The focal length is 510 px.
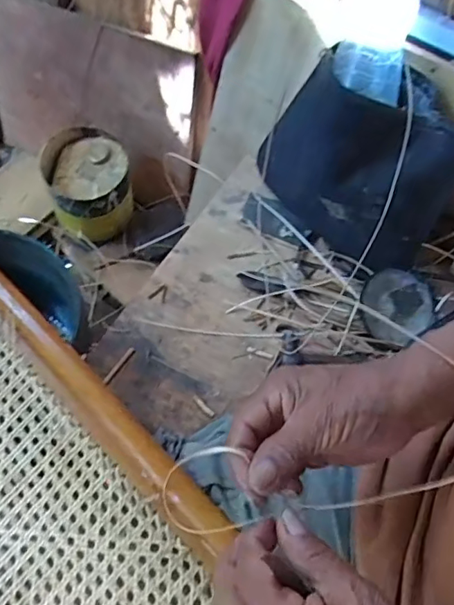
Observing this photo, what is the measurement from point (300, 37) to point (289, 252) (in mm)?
269

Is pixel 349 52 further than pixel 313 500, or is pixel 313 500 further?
pixel 349 52

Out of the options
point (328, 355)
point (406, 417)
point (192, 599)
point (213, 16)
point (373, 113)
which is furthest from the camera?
point (213, 16)

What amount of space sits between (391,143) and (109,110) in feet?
2.220

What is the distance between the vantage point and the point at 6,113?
116.1 centimetres

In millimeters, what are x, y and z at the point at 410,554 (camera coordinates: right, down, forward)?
(133, 183, 377)

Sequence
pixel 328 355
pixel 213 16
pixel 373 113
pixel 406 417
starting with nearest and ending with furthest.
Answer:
pixel 406 417 < pixel 373 113 < pixel 328 355 < pixel 213 16

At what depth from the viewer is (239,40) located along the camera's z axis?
663 mm

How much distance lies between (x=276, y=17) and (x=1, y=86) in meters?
0.735

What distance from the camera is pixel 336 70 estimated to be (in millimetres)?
535

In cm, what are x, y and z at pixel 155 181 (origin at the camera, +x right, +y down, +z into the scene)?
(-15.2, -25.6, 106.8)

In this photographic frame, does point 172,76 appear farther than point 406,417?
Yes

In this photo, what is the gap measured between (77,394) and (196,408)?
5.57 inches

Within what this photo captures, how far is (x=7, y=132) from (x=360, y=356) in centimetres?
105.4

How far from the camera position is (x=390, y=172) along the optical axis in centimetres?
54.9

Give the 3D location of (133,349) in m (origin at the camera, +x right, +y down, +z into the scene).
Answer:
(-0.109, 0.054, 0.584)

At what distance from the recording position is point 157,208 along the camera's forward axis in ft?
3.366

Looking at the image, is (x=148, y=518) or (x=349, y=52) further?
(x=349, y=52)

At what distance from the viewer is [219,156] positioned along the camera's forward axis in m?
0.791

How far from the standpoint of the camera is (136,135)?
1.024 metres

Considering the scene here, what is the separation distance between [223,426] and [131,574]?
0.504ft

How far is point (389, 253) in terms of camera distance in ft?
1.961

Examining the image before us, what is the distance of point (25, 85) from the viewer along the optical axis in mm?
1066
